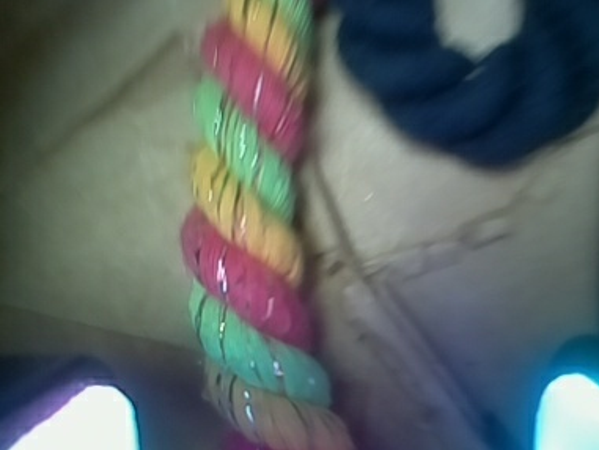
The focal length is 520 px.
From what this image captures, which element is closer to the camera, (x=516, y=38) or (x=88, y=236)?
(x=516, y=38)

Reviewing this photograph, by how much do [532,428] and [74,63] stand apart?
0.107 metres

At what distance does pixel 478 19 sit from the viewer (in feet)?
0.286

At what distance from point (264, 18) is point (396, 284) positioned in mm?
50

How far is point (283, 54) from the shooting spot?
3.24 inches

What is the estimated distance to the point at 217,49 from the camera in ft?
0.273

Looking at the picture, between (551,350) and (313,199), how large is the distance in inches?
1.91

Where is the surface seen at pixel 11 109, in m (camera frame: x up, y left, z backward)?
(0.023, 0.058, -0.102)

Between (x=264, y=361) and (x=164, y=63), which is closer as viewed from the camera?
(x=264, y=361)

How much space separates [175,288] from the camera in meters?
0.099

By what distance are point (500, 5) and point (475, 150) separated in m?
0.027

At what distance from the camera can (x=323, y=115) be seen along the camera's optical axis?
9.4 cm

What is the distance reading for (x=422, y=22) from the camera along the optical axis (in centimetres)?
8.0

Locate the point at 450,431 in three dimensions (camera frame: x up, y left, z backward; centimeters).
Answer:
(-3.6, -2.6, -8.9)

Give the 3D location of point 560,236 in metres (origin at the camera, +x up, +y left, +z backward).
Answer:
(-0.002, -0.044, -0.086)

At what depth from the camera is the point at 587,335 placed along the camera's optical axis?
8.5 centimetres

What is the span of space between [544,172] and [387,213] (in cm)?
2.8

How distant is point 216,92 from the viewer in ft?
0.270

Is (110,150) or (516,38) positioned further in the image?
(110,150)

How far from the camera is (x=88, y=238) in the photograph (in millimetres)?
102

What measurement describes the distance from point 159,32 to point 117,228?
0.126 feet
